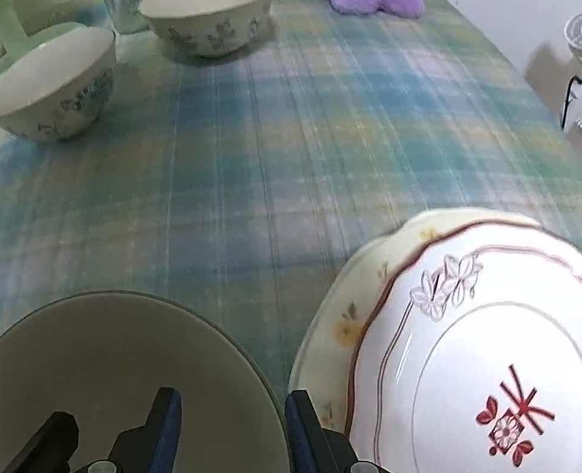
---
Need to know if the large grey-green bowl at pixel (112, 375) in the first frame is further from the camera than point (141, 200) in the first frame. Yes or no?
no
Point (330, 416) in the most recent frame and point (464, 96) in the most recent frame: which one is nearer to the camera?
point (330, 416) in the most recent frame
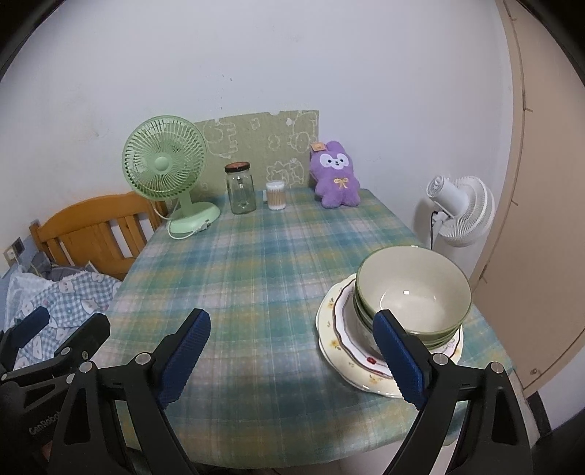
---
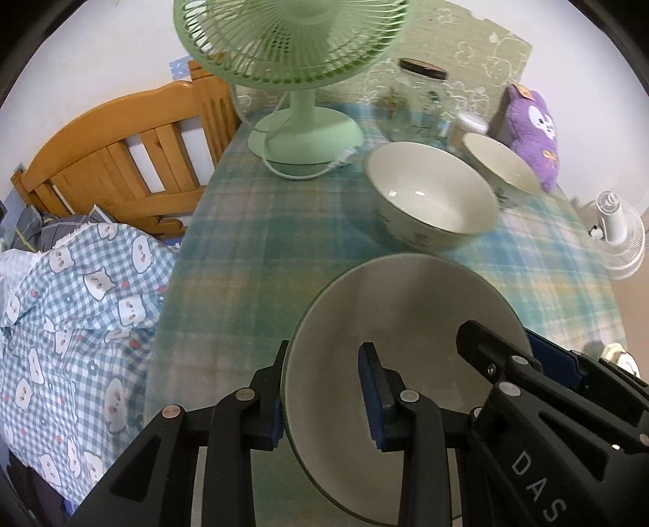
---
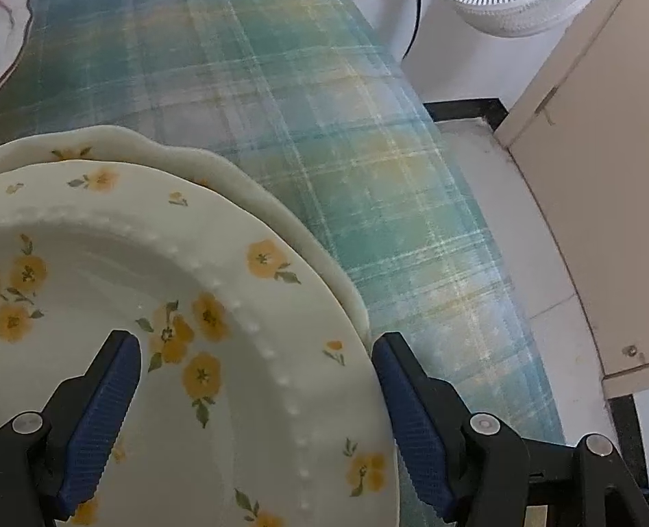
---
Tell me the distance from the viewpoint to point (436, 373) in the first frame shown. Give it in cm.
14.6
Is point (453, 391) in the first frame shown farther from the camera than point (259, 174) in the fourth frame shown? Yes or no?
no
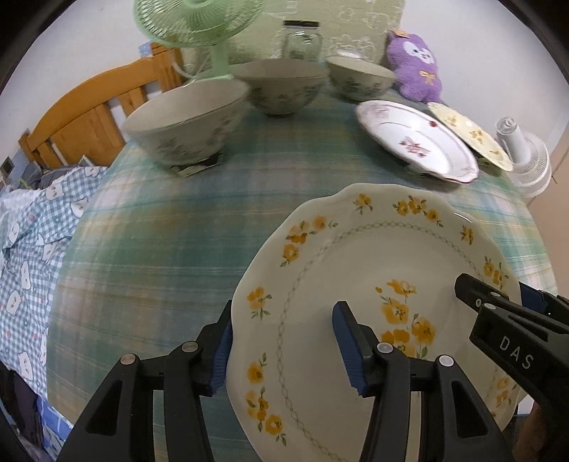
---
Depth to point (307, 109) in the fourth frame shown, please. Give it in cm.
20.4
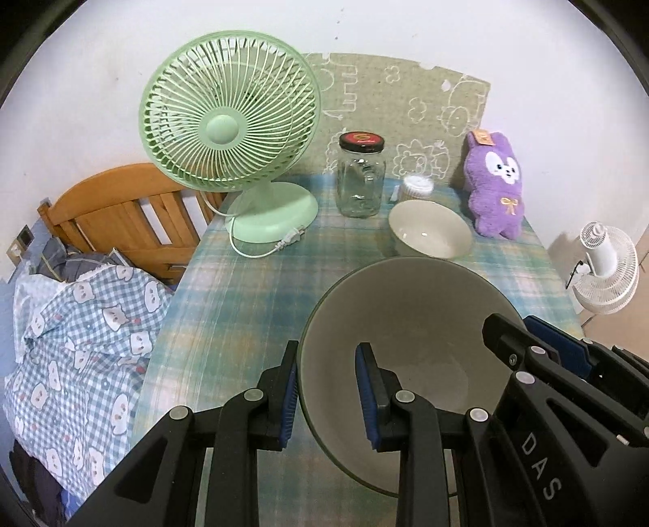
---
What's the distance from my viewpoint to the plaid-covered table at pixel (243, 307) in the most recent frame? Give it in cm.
32.1
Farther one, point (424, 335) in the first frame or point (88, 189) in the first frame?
point (88, 189) in the first frame
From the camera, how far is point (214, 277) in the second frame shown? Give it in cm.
42.1
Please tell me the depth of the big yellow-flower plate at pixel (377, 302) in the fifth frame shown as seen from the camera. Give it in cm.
13.3
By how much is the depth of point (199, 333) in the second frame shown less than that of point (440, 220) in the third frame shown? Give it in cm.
13.5
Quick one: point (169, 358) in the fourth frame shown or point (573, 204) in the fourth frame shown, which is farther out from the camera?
point (573, 204) in the fourth frame shown
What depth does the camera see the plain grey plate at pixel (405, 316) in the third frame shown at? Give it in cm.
13.0
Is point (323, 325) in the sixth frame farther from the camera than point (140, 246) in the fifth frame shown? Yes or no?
no
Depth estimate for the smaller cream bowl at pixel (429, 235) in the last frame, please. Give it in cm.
35.5
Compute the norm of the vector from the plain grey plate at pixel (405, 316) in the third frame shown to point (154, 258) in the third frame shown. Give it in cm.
58.2
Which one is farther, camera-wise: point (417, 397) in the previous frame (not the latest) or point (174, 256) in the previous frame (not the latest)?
point (174, 256) in the previous frame (not the latest)
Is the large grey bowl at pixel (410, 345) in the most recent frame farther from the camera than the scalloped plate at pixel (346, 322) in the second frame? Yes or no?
no
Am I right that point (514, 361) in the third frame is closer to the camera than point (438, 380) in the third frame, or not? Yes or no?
yes
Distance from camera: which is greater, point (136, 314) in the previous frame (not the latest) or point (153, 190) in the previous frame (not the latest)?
point (153, 190) in the previous frame (not the latest)
